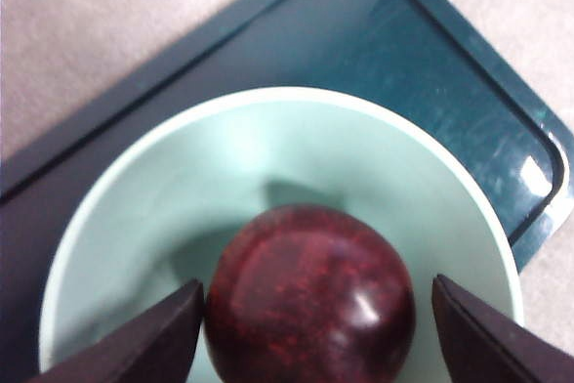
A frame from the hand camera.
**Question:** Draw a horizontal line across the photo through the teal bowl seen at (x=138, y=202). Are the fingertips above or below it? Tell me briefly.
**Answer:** The fingertips appear below the teal bowl seen at (x=138, y=202) in the photo.

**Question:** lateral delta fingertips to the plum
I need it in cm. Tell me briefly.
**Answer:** Roughly 0.3 cm to the left.

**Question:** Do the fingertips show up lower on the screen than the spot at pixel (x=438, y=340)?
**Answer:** No.

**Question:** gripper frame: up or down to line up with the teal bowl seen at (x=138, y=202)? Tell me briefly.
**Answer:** Go up.

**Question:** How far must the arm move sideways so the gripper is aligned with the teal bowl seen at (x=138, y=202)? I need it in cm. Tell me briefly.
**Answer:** My estimate is 5.2 cm to the left.

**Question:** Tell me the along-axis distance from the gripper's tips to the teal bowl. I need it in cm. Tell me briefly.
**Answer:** 1.0 cm or so.

